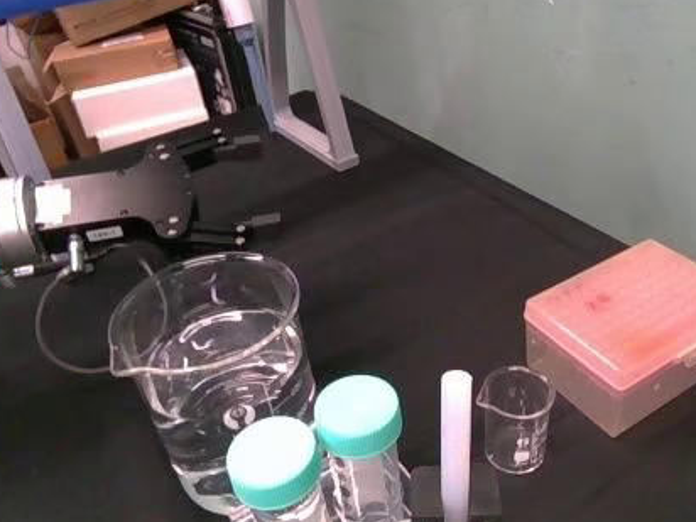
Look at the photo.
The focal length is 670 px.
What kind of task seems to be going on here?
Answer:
robotic lab work
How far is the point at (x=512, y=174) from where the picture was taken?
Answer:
around 1084 mm
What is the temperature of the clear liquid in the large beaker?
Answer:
I can't tell the liquid's temperature from a photo.
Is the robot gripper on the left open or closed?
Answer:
open
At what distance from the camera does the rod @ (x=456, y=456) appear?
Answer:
around 155 mm
